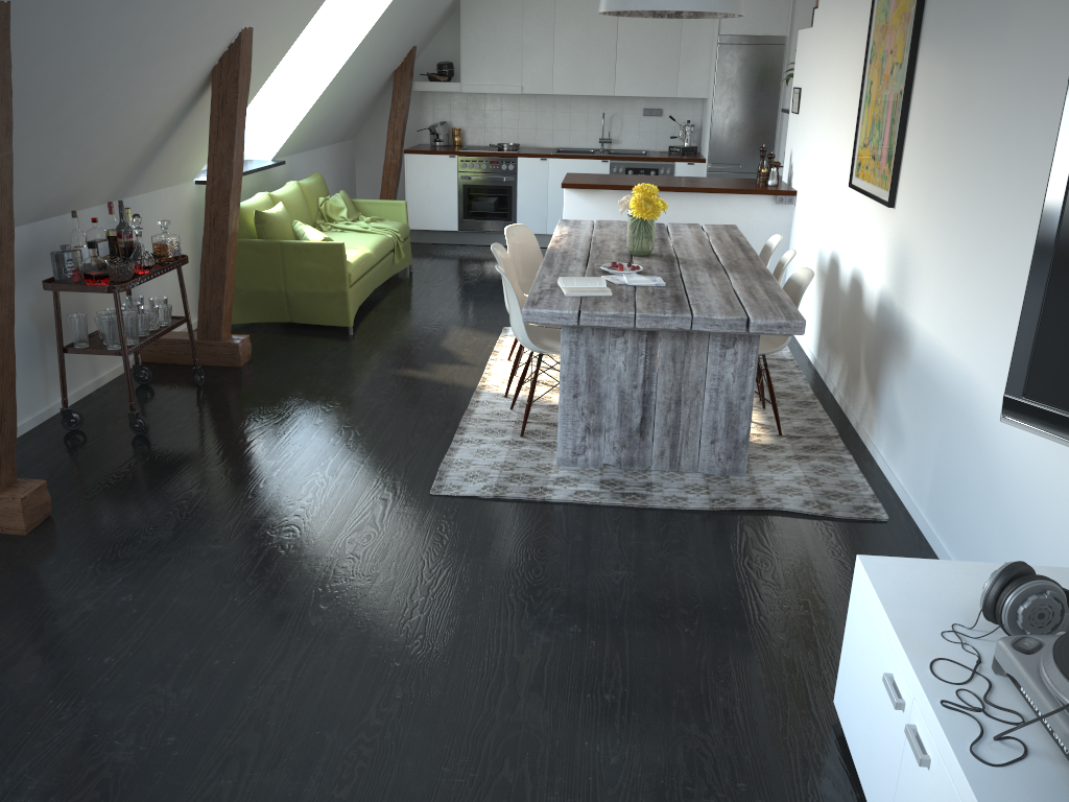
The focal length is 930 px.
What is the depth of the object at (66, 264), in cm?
425.5
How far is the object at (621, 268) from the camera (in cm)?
444.9
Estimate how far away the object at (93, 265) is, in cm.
422.9
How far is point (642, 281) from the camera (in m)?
4.25
